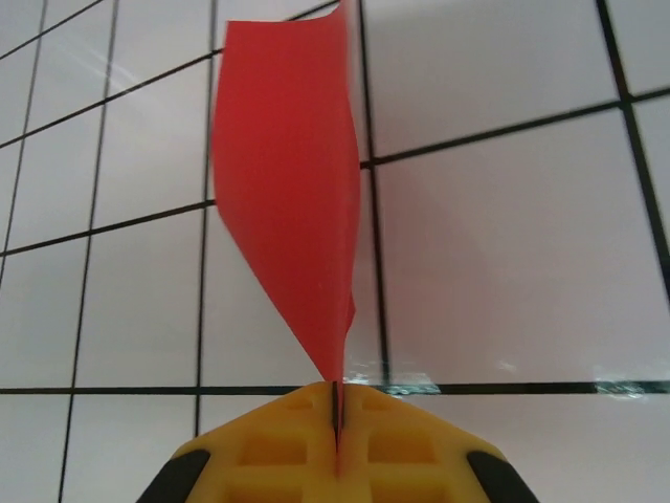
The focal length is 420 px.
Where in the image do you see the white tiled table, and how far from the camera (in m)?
(503, 262), 0.158 m

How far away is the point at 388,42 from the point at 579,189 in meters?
0.114

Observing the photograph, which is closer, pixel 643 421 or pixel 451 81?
pixel 643 421

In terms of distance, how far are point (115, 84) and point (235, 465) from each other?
0.316m

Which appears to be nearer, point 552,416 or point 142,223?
point 552,416

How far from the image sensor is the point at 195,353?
21.3cm

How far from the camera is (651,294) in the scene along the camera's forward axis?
13.6 centimetres

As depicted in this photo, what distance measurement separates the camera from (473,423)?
151 mm

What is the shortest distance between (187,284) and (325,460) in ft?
0.599

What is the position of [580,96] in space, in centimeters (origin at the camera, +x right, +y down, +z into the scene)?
(9.5, -6.1, 15.8)

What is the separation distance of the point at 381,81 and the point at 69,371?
24.9 cm

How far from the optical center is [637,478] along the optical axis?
0.128 metres

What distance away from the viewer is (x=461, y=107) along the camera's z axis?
179 mm

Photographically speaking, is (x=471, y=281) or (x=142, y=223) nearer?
(x=471, y=281)

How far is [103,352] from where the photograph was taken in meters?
0.244

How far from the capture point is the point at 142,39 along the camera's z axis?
0.294 m

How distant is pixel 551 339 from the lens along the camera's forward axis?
14.6 cm

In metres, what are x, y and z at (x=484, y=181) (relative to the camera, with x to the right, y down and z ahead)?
(0.061, -0.029, 0.168)
